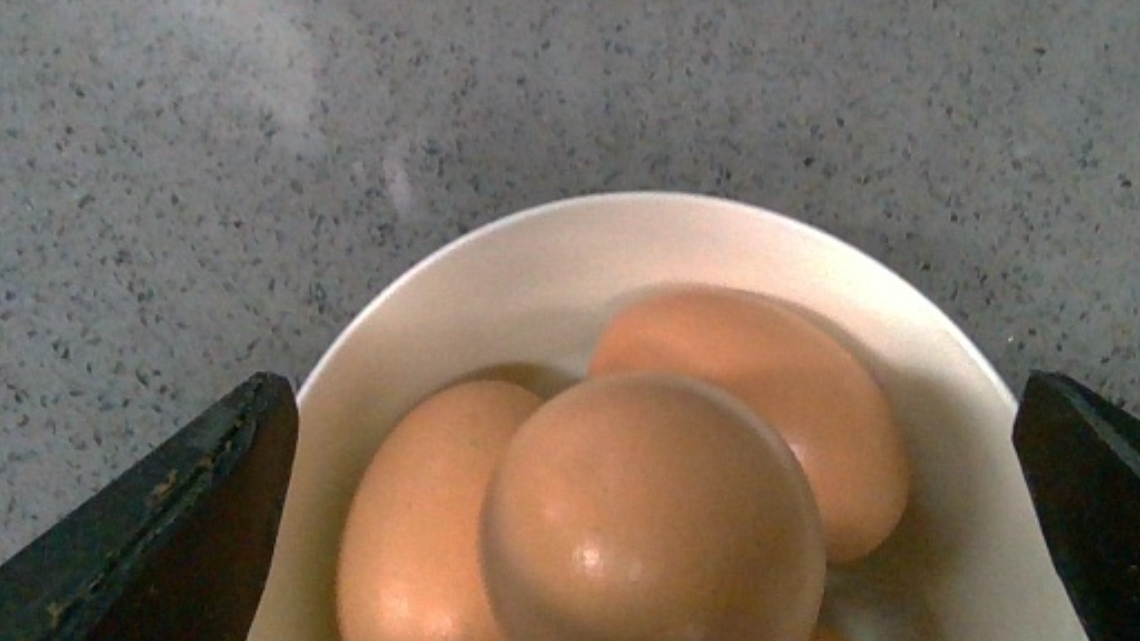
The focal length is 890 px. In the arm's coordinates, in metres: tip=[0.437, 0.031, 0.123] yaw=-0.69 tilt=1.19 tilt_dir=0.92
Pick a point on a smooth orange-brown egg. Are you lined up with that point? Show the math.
Smooth orange-brown egg: pixel (653, 546)
Spot straight below the gripper: (639, 399)
Offset right in the picture ≈ 0.001 m
Offset up in the picture ≈ -0.017 m
Picture right, in the arm's axes = (cos(yaw), sin(yaw)) = (cos(-0.69), sin(-0.69)) = (0.771, -0.637)
Picture up, in the arm's axes = (-sin(yaw), cos(yaw)) = (0.637, 0.771)
Move = offset right · picture right + offset up · picture up = 0.001 · (0.771, -0.637) + (-0.017) · (0.637, 0.771) = (-0.010, -0.014) m
New position = tip + move = (0.437, 0.031) + (-0.010, -0.014) = (0.427, 0.017) m
Length of the move = √((-0.010)² + (-0.014)²) = 0.017 m
Lined up (within 0.02 m)? 0.017 < 0.02, so yes
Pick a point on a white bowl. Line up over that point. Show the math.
White bowl: pixel (559, 288)
Spot straight below the gripper: (639, 399)
Offset right in the picture ≈ -0.012 m
Offset up in the picture ≈ 0.040 m
Picture right, in the arm's axes = (cos(yaw), sin(yaw)) = (cos(-0.69), sin(-0.69)) = (0.771, -0.637)
Picture up, in the arm's axes = (-sin(yaw), cos(yaw)) = (0.637, 0.771)
Move = offset right · picture right + offset up · picture up = -0.012 · (0.771, -0.637) + 0.040 · (0.637, 0.771) = (0.016, 0.038) m
New position = tip + move = (0.437, 0.031) + (0.016, 0.038) = (0.453, 0.069) m
Length of the move = √(0.016² + 0.038²) = 0.041 m
Lined up before the move (within 0.02 m)? 0.041 ≥ 0.02, so no
